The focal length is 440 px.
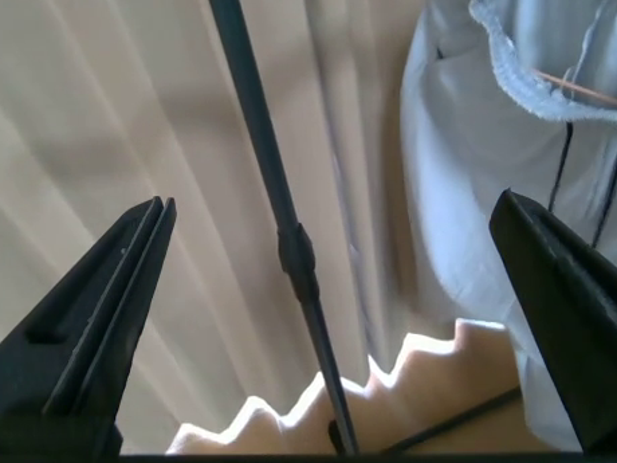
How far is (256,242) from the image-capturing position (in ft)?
2.52

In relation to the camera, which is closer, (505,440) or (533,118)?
(533,118)

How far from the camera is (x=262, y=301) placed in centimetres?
85.0

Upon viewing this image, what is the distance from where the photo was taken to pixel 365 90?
61.6 cm

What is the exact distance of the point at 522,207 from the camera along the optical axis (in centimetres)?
14.1

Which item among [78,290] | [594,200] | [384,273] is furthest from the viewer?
[384,273]

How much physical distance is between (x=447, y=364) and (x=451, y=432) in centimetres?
17.4

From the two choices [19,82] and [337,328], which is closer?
[19,82]

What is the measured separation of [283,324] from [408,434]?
420 millimetres

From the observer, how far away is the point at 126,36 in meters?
0.48

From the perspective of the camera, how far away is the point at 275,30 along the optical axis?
54.4 cm

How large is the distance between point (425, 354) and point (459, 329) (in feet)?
0.40

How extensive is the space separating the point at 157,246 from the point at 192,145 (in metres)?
0.49

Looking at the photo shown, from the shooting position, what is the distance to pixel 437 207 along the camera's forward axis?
1.880 feet

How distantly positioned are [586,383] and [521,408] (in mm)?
1091

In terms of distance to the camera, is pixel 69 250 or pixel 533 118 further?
pixel 69 250

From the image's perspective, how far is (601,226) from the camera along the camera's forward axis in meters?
0.42

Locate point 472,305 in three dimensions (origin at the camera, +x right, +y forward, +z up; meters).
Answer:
(0.217, 0.594, -0.099)

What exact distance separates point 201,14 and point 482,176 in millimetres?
387

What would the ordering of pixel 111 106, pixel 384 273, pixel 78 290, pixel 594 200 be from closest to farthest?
pixel 78 290
pixel 594 200
pixel 111 106
pixel 384 273

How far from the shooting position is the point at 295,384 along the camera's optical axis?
3.563 feet

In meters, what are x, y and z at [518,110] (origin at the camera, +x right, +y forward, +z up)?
(0.200, 0.424, 0.116)

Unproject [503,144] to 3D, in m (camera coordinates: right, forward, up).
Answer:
(0.202, 0.462, 0.091)
